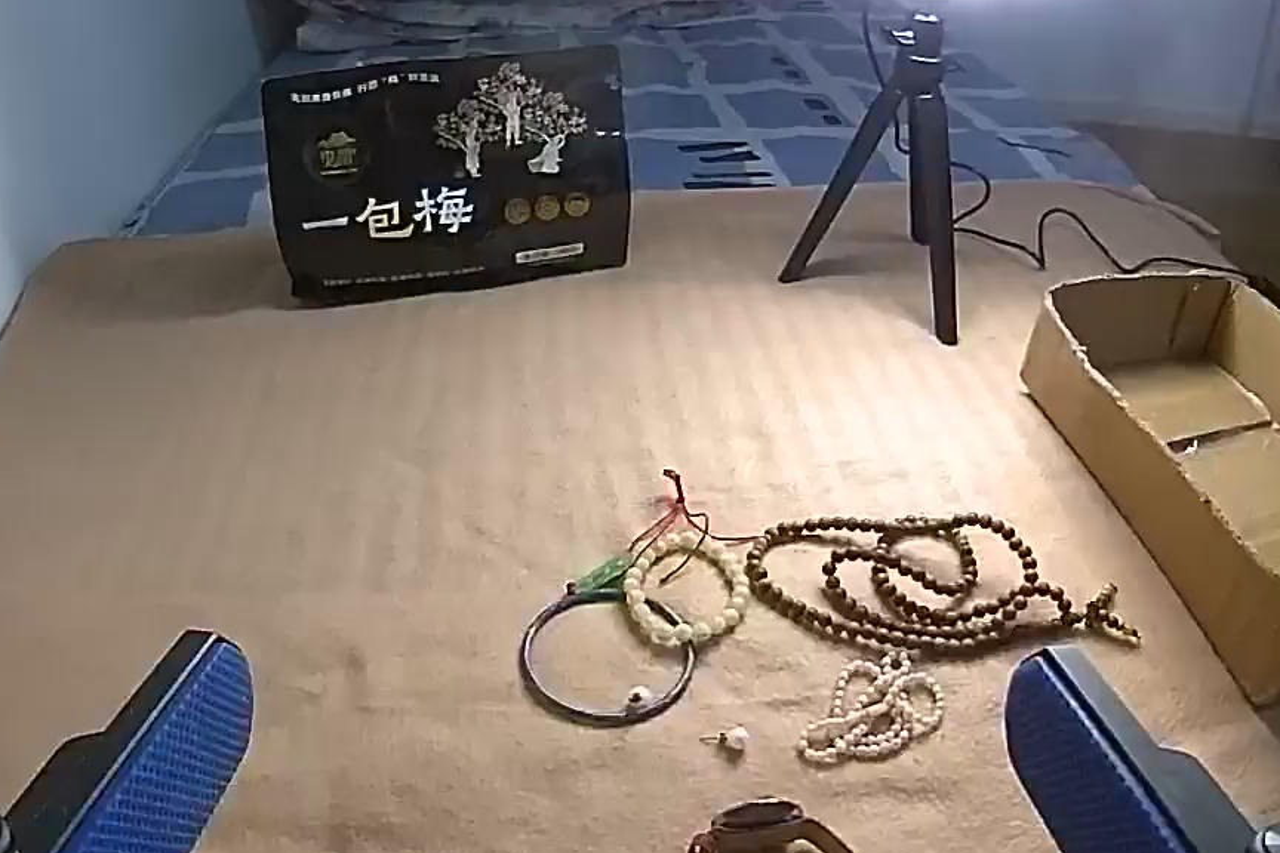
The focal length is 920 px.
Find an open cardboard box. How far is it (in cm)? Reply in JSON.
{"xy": [1255, 461], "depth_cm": 43.7}
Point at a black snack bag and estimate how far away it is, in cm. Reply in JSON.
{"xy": [448, 179], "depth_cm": 57.7}
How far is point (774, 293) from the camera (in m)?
0.606
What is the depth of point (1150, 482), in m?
0.379
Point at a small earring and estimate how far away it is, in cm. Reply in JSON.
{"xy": [732, 742], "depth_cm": 32.7}
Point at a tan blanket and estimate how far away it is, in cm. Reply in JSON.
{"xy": [351, 490], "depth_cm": 45.1}
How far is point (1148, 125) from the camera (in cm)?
189.1
